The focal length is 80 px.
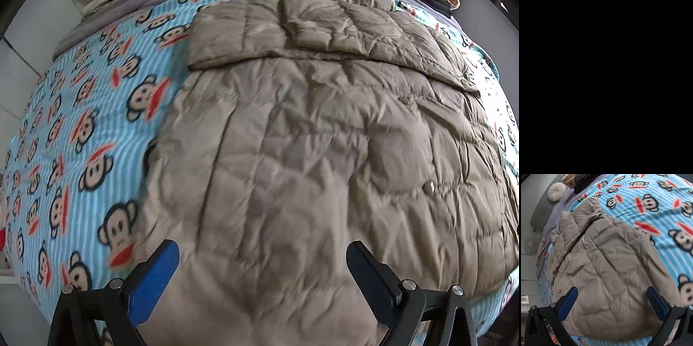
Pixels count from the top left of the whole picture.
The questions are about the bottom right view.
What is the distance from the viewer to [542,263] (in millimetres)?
766

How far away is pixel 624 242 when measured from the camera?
16.5 cm

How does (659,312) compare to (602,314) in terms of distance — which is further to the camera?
(602,314)

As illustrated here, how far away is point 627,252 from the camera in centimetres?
15.6

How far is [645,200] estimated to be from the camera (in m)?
0.169

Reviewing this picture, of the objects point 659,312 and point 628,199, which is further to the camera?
point 628,199

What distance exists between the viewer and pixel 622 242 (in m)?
0.167

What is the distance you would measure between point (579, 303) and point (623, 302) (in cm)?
12.1

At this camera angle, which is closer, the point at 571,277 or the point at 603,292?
the point at 603,292

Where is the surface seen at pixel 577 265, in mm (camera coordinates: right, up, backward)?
(-86, -14, -225)

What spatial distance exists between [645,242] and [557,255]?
0.349 metres

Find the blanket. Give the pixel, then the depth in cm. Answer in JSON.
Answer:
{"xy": [673, 220], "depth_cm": 12.2}

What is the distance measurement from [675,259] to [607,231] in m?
0.163

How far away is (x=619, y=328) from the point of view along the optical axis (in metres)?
0.110

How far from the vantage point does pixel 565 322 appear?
0.607 ft

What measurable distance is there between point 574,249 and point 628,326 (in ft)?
0.873

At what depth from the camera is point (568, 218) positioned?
32.3 centimetres

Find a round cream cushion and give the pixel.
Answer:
(556, 191)

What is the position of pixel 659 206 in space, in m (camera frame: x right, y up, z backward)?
(0.133, 0.143, -0.143)
